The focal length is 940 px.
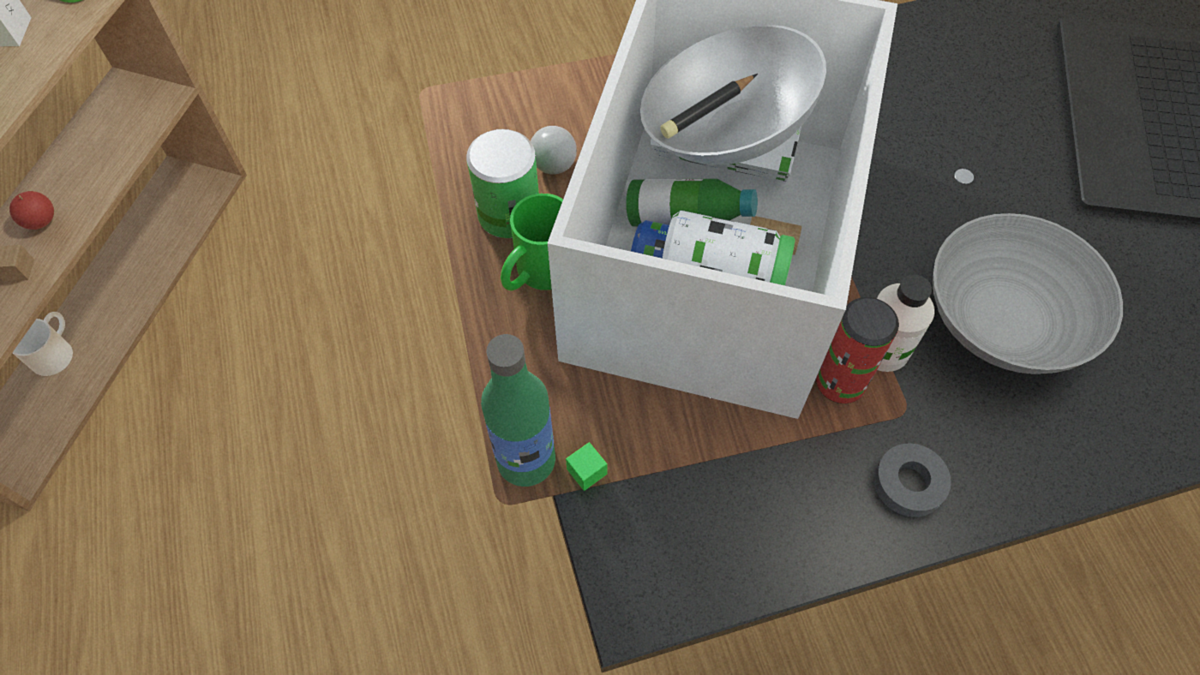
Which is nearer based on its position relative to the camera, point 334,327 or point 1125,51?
point 1125,51

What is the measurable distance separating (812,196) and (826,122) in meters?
0.09

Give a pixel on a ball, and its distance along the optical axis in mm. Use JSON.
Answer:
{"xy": [554, 149], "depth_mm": 1090}

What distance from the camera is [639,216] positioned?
3.461ft

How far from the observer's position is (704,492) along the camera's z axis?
93.9 cm

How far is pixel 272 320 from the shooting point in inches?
78.24

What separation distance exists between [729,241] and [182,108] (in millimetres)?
1428

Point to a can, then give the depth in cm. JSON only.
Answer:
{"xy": [501, 177], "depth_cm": 99.5}

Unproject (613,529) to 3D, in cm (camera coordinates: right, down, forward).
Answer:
(1.3, 18.9, 92.1)

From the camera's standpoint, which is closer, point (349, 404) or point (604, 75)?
point (604, 75)

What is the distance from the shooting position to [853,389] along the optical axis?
95.1cm

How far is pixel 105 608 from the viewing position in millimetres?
1693

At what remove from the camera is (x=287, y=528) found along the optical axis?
1.76m

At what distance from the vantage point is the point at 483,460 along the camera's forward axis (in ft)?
6.01

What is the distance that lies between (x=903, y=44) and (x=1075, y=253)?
0.39 meters

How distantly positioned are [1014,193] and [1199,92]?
300 millimetres

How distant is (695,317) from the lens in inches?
33.81

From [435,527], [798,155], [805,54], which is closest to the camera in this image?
[805,54]

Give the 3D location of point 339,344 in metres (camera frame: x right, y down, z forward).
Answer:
(-0.543, 0.015, 1.958)
